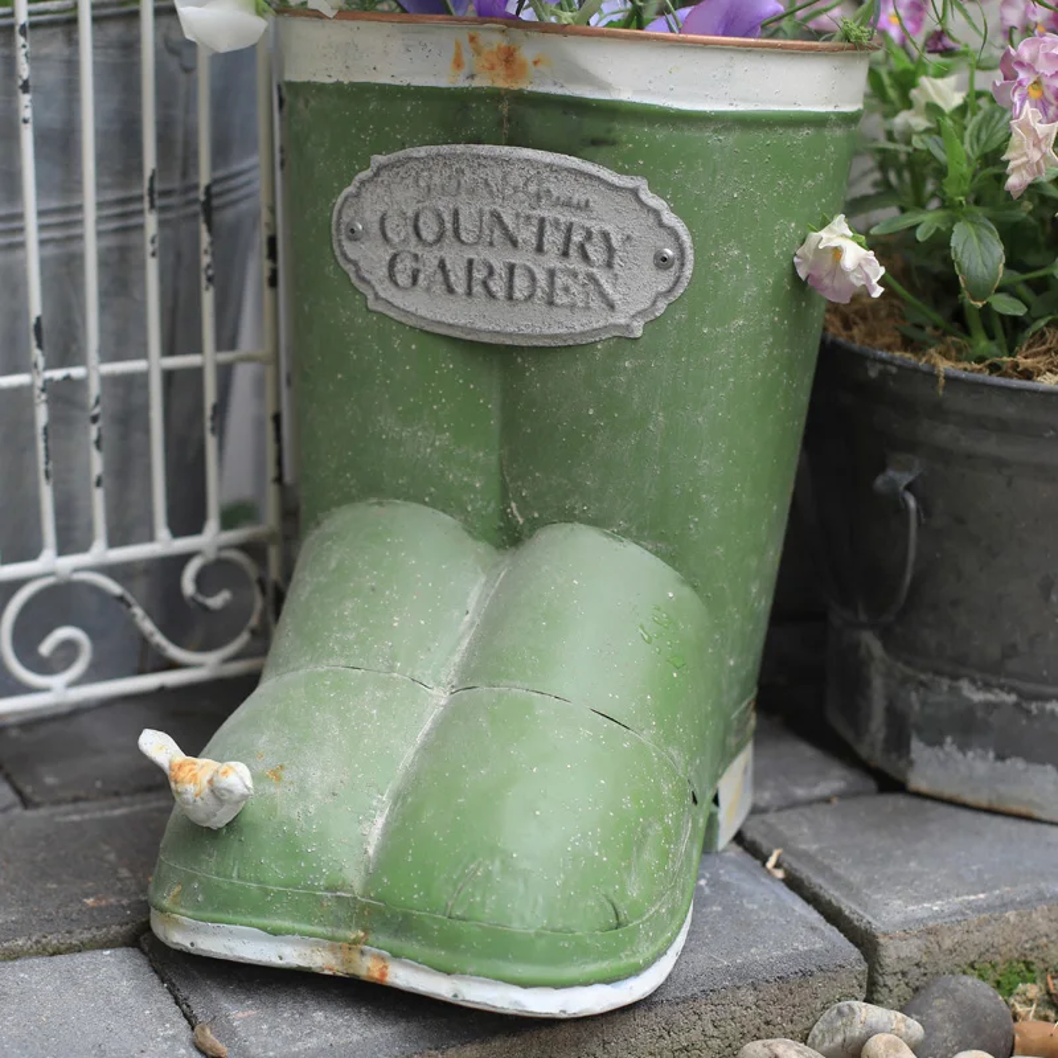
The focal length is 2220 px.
(1) how long is the pair of green rubber boot at 503,471 actually, not in the image
I need it in centimetres.
Solution: 33.2 cm or so.
(2) What width must the gripper clear to close on the small white bird figurine, in centimetres?
Solution: About 1.9 cm across.
(3) Estimate the physical length of the white rim of boot at 574,61 from the picture. I need it in centimetres.
Solution: Estimated 19.5 cm.
(4) need distance the white rim of boot at 574,61 to the small white bird figurine at 200,780
I need it in centimetres.
Solution: My estimate is 26.5 cm.
